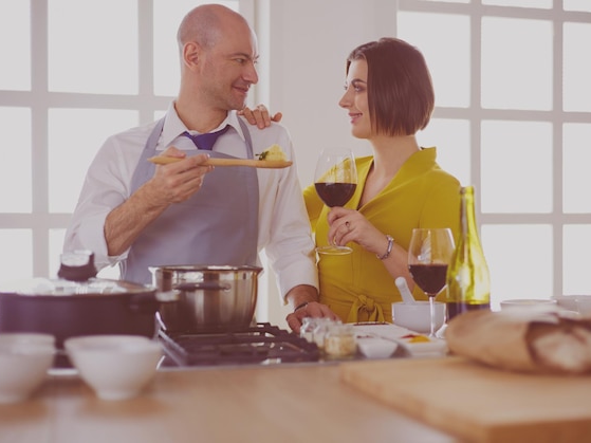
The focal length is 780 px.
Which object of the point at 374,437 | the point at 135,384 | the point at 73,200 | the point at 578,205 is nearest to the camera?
the point at 374,437

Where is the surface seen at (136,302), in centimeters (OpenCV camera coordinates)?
(-24, 13, 121)

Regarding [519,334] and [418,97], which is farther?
[418,97]

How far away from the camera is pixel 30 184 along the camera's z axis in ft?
11.3

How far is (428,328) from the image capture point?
1.63 meters

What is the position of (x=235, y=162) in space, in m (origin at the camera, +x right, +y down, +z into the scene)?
(-0.14, -0.14, 1.82)

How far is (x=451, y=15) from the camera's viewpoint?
157 inches

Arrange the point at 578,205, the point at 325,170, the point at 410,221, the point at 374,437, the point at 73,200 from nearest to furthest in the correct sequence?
1. the point at 374,437
2. the point at 325,170
3. the point at 410,221
4. the point at 73,200
5. the point at 578,205

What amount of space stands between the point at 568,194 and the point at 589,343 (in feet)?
11.1

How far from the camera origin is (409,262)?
161 centimetres

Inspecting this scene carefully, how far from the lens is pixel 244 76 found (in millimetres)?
2570

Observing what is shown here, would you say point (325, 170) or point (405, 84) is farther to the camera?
point (405, 84)

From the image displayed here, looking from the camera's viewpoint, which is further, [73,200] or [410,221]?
[73,200]

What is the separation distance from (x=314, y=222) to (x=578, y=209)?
2.09 metres

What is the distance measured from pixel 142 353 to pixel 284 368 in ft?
0.92

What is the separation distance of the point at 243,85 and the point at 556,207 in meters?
2.24

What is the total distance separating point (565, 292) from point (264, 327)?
119 inches

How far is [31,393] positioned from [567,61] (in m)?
3.78

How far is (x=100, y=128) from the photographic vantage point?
3.53 meters

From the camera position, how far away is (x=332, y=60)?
11.7ft

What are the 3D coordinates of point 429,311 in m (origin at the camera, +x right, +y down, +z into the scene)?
(0.28, 0.19, 1.63)

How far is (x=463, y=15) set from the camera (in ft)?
13.1

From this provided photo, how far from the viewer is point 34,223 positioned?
3.42 m
